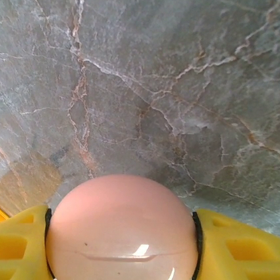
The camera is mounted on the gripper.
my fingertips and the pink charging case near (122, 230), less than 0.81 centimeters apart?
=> no
